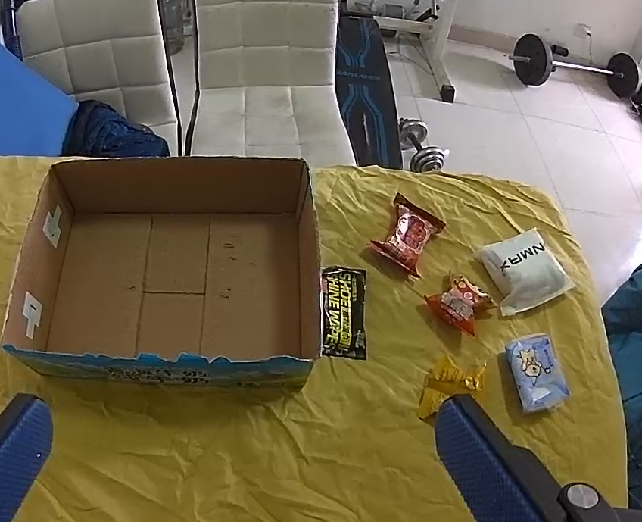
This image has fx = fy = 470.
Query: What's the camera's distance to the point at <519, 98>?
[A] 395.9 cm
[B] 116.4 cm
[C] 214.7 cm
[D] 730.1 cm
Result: [C] 214.7 cm
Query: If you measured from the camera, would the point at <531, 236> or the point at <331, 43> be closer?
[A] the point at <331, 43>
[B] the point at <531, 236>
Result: [B] the point at <531, 236>
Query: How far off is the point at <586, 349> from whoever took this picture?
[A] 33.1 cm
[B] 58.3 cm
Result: [B] 58.3 cm
